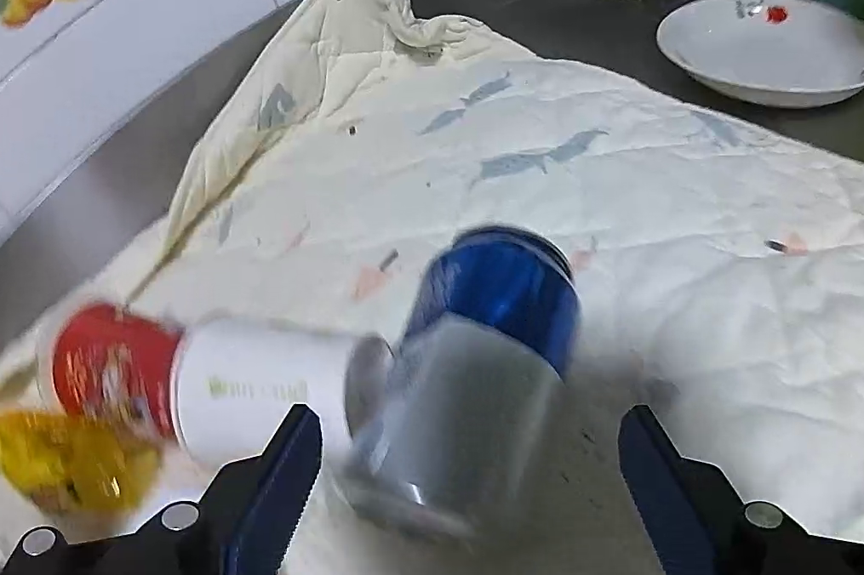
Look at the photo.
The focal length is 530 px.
With pixel x increasing to the right, is the image centre's x minus the paper cup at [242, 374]'s x-coordinate negative or positive?
A. positive
B. negative
-> A
Compared with the spot now at the image centre, does the paper cup slip out of the picture later or earlier when the camera turns right?
A. later
B. earlier
-> B
